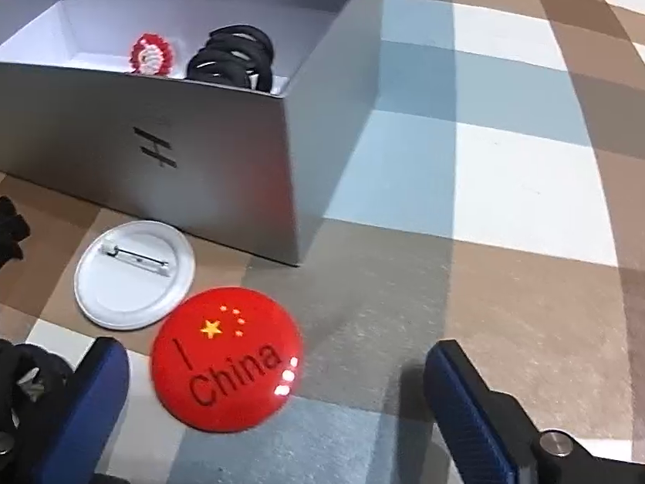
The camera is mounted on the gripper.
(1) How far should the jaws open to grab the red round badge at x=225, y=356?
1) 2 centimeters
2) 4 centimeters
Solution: 2
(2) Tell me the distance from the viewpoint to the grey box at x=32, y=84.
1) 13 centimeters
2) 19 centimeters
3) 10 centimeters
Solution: 1
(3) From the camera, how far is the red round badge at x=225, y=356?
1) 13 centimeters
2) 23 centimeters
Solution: 1
